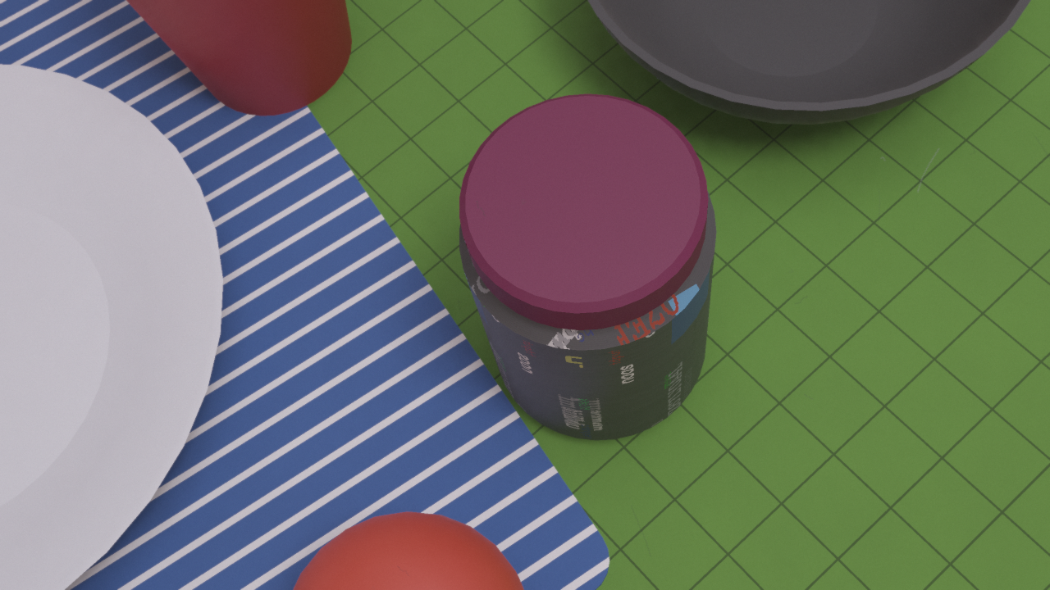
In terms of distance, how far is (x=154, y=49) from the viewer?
1.544 ft

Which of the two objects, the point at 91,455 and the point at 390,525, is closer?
the point at 390,525

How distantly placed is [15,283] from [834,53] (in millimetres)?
309

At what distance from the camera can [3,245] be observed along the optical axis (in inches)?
17.15

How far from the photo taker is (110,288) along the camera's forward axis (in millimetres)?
423

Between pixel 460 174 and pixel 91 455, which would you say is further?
pixel 460 174

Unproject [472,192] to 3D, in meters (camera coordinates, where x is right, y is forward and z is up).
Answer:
(-0.014, 0.309, 0.027)

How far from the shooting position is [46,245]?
434 millimetres

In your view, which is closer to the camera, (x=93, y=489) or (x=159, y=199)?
(x=93, y=489)

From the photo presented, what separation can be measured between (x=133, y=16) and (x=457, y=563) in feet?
0.93

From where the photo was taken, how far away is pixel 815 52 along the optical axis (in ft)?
1.43

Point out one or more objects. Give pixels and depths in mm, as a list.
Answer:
- jar (591, 262): 297 mm

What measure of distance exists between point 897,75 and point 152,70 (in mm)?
282

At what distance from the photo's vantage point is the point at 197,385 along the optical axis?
383 millimetres

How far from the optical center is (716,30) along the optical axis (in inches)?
17.45

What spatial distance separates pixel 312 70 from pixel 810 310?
0.20 meters

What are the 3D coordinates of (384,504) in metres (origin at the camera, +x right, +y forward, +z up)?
(-0.046, 0.385, -0.068)

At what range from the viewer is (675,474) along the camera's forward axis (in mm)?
380
